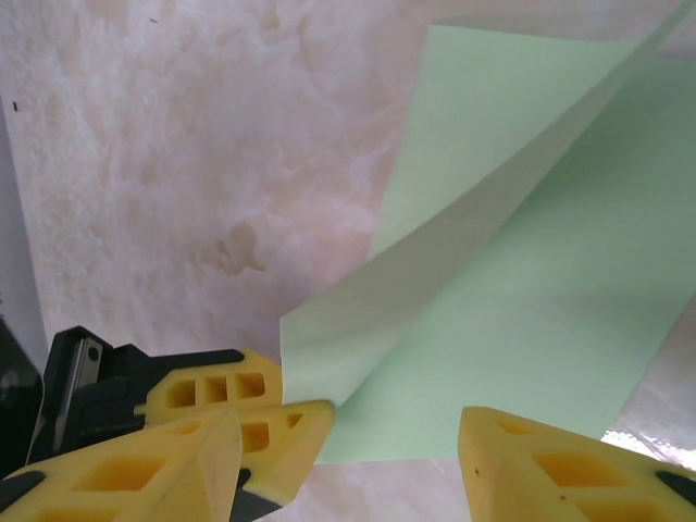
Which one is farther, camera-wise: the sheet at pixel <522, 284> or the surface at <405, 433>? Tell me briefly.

The surface at <405, 433>, it's more distant.

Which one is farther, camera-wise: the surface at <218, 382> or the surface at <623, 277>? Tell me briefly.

The surface at <218, 382>, it's more distant.

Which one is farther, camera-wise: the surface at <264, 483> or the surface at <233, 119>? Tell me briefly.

The surface at <233, 119>, it's more distant.

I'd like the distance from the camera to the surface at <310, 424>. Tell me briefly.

Estimated at 0.144 metres.

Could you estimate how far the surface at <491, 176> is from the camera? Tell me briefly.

Roughly 0.131 metres.

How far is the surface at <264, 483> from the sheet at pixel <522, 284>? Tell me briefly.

They're about 0.099 metres apart.

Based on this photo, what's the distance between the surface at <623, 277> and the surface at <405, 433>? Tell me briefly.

Around 0.098 metres, point to point.

